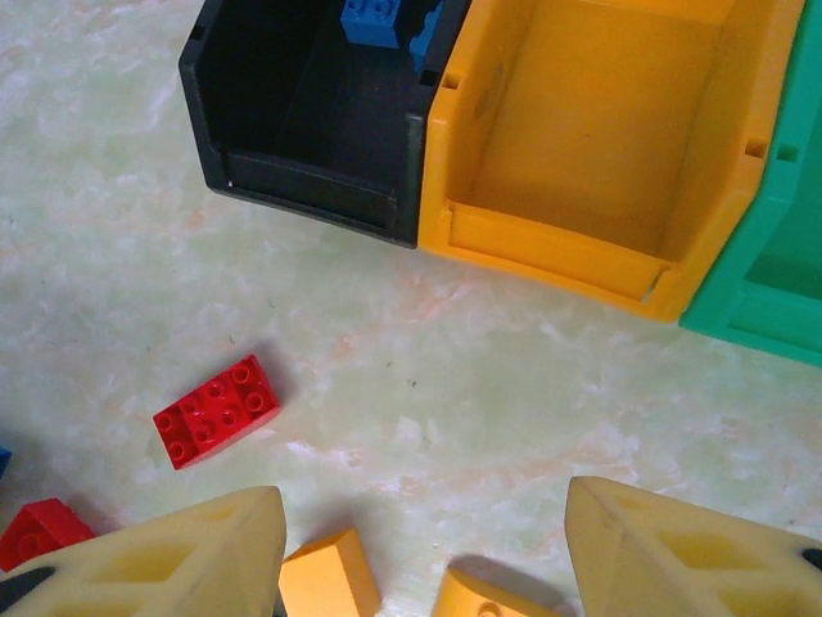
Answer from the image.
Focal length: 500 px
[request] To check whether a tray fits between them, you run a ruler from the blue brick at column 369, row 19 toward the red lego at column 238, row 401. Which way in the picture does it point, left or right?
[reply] left
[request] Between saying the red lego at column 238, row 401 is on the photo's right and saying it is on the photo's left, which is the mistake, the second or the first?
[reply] the first
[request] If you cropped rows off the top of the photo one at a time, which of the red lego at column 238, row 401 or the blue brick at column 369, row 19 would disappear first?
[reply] the blue brick
